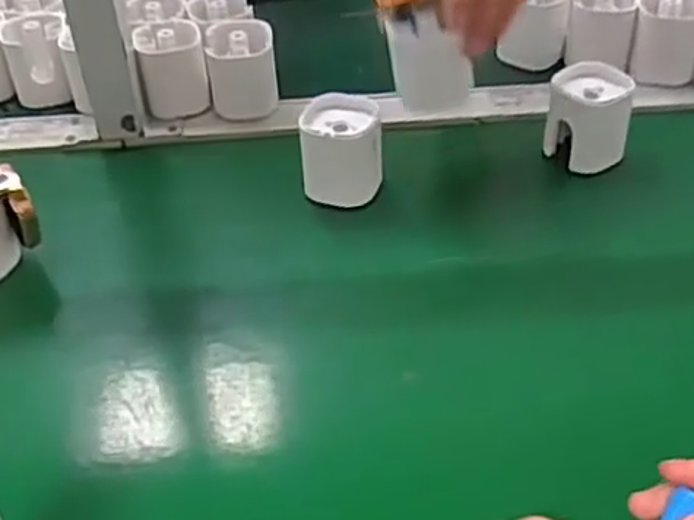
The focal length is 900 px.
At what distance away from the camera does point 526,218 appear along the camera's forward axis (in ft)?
2.416

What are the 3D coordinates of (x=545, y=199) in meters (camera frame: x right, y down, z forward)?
(0.162, -0.049, 0.734)

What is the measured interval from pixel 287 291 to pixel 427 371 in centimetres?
13.4

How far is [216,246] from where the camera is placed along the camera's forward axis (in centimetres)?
68.3

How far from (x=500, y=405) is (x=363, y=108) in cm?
27.5

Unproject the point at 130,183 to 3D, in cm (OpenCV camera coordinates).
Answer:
(-17.3, -6.1, 71.9)

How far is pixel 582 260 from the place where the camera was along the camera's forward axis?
0.755 m

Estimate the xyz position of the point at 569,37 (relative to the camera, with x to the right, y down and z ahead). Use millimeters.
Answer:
(196, -196, 790)

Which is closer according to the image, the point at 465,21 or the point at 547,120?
the point at 465,21

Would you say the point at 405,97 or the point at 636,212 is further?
the point at 636,212

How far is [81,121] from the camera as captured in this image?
0.765m

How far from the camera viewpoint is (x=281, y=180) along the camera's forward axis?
2.337 feet

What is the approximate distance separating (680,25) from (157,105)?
444mm

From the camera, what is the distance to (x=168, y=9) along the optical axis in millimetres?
791

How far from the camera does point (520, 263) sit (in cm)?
74.3

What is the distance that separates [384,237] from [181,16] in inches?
10.66

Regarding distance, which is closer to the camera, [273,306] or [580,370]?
[273,306]

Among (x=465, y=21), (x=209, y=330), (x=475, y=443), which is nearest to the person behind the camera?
(x=465, y=21)

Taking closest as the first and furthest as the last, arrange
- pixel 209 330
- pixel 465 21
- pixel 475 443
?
1. pixel 465 21
2. pixel 209 330
3. pixel 475 443

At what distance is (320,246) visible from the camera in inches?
27.46

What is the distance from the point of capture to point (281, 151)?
0.737 metres

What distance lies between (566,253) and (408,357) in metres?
0.161

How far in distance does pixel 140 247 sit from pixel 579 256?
35.7 centimetres
